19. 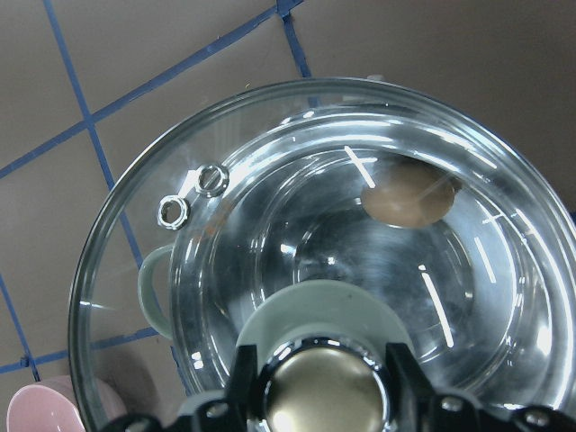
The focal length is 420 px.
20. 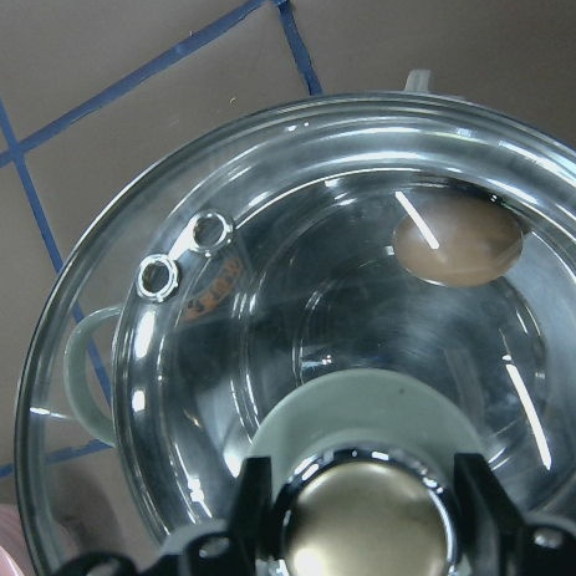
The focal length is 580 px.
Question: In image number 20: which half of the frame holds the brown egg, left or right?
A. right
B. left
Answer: A

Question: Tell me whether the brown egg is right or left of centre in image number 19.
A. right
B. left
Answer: A

